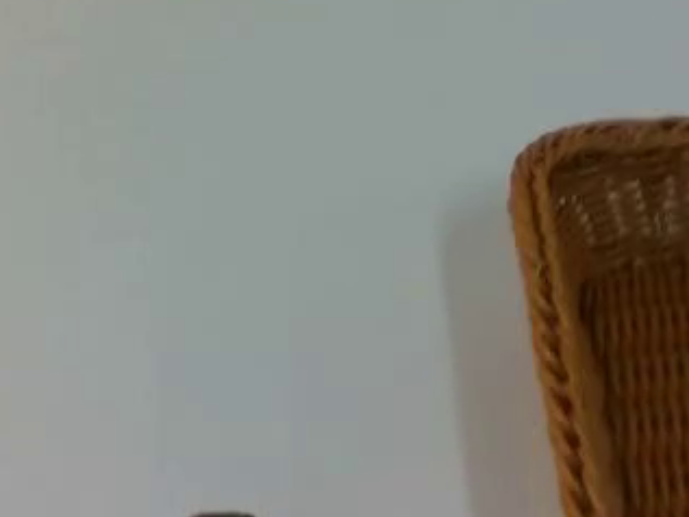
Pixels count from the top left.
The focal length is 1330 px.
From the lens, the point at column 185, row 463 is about 0.51 m away.
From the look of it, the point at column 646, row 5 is 0.68 m from the camera.
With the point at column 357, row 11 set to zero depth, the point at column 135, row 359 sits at -0.15 m.
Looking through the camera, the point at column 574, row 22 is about 0.67 m away.
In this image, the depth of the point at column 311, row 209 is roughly 0.59 m.
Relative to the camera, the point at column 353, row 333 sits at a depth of 0.55 m.
